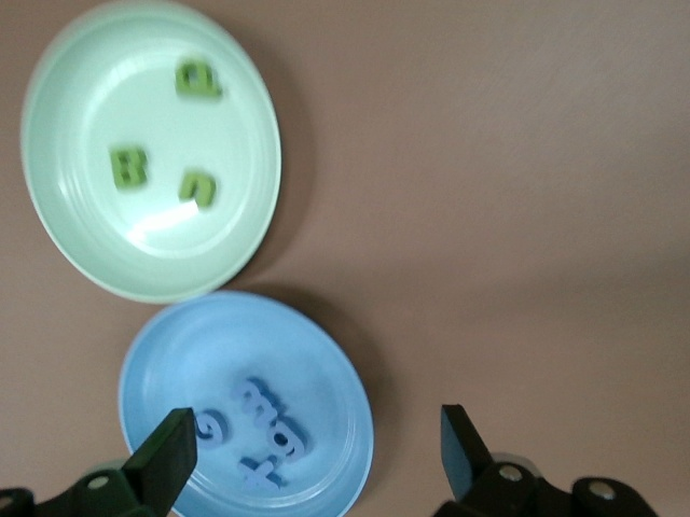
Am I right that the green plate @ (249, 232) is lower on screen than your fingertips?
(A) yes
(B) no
B
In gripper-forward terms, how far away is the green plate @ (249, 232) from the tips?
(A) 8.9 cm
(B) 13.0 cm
B
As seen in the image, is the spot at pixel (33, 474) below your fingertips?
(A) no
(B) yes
B
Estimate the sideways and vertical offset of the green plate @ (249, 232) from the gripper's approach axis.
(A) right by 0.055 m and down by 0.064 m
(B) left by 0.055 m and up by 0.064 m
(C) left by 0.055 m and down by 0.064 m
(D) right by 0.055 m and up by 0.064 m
B
